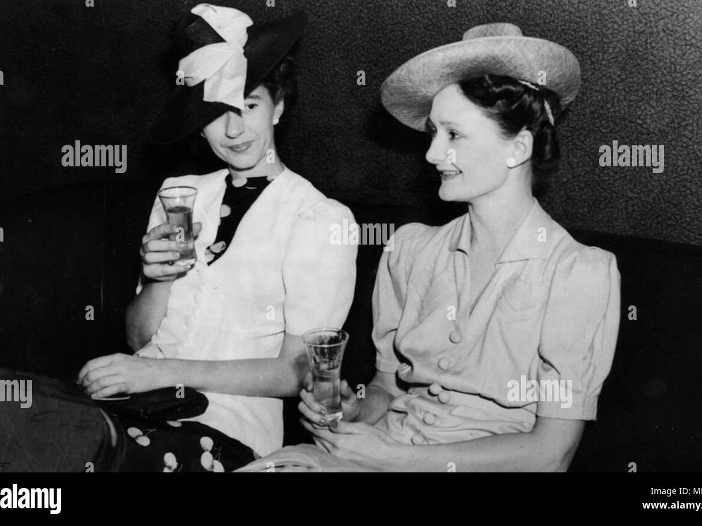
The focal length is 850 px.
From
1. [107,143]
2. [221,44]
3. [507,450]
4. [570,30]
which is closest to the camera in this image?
[507,450]

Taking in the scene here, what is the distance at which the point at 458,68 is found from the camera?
5.81 feet

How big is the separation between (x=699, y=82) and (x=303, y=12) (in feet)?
3.41

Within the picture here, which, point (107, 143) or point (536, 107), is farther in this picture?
point (107, 143)

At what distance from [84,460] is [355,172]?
155 centimetres

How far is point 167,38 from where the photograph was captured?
294 centimetres

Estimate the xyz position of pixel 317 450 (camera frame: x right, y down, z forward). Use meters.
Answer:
(-0.07, 0.39, 1.74)

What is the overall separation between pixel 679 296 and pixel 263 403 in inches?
39.4

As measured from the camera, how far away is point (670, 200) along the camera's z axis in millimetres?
2292

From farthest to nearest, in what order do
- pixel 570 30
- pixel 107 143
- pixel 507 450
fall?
pixel 107 143
pixel 570 30
pixel 507 450

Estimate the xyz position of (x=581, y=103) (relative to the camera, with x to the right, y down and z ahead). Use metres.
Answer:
(0.64, -0.44, 2.35)

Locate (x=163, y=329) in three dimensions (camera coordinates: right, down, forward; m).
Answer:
(-0.47, 0.16, 2.11)

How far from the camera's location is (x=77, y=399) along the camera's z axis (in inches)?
63.2

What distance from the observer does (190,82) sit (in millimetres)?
2032

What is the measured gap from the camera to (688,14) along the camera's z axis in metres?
2.18

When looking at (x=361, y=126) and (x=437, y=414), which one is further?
(x=361, y=126)

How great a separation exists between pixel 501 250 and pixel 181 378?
2.57 ft

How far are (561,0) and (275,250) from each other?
108 centimetres

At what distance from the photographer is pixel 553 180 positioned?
244cm

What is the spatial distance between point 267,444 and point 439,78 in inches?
37.2

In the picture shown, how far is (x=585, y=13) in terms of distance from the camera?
2.31 m

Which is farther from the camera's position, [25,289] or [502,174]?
[25,289]

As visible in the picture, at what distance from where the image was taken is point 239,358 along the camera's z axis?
2.05m
